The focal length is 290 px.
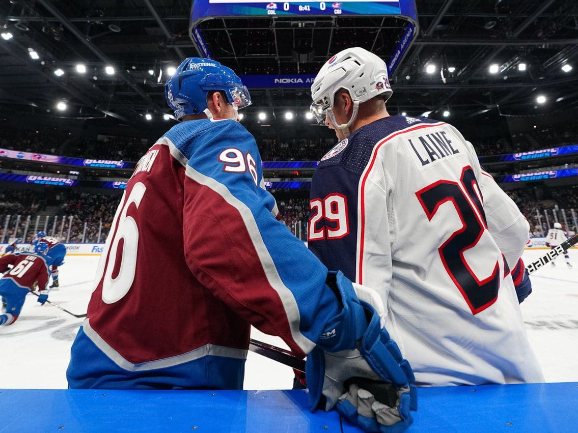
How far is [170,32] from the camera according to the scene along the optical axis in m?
9.87

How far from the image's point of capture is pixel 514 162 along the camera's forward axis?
20.8 m

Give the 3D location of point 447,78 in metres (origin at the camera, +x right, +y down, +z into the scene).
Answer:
(7.19, -6.27, 13.37)

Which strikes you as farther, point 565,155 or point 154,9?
point 565,155

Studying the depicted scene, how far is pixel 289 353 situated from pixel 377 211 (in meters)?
0.57

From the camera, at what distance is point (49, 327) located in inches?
142

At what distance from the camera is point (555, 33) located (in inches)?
475

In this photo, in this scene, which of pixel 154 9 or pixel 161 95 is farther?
pixel 161 95

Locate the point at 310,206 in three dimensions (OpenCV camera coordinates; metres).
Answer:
(0.08, -0.03, 1.02)

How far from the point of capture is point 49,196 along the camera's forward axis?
21.0 m

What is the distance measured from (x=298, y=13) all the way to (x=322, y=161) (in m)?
3.29

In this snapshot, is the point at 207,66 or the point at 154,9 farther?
the point at 154,9

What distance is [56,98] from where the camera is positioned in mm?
17491

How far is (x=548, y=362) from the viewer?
8.20 ft

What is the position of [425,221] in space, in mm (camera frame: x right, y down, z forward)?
(409, 14, 884)

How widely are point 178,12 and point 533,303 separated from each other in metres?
12.6

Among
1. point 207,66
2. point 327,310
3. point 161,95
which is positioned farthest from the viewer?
point 161,95

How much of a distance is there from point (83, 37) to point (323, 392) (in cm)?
1428

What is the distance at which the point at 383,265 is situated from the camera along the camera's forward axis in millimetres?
848

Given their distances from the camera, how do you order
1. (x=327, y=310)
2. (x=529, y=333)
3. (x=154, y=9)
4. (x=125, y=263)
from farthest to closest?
(x=154, y=9) > (x=529, y=333) > (x=125, y=263) > (x=327, y=310)

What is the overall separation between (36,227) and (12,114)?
11.4 m

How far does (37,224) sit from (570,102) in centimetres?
3195

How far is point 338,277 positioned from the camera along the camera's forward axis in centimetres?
57
